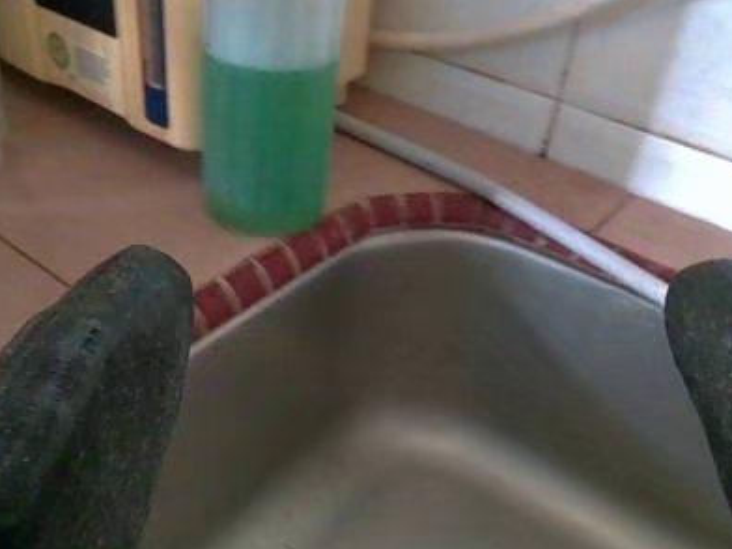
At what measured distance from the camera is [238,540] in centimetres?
37.3

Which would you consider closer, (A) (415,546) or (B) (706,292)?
(B) (706,292)

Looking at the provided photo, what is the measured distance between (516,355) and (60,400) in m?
0.353

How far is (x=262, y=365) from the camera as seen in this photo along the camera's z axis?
1.129 ft

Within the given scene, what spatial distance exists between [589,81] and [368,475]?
252 mm

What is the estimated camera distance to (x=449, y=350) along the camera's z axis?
0.414 m

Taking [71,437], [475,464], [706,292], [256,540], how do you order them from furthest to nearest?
[475,464] > [256,540] > [706,292] > [71,437]

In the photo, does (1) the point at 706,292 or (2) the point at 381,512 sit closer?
(1) the point at 706,292

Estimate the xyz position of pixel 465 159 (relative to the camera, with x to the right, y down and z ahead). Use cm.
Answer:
(5.9, -6.8, 43.6)

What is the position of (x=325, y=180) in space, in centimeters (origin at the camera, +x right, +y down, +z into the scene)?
(-1.9, -4.5, 35.5)

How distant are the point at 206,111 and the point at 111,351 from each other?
273 millimetres

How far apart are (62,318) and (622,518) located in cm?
38.6

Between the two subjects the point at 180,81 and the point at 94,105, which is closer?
the point at 180,81

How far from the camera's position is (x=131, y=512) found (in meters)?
0.078

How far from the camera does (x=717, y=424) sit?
8.8cm

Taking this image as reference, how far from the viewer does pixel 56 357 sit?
0.069m

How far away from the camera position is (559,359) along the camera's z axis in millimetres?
387

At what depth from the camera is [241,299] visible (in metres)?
0.322

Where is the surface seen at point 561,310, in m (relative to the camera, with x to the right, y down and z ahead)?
(0.097, 0.018, 0.375)

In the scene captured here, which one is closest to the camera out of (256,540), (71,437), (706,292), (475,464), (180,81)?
(71,437)

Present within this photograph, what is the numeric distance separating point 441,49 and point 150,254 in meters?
0.393

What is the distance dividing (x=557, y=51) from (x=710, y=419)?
14.34 inches

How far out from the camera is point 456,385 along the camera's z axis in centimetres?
42.3
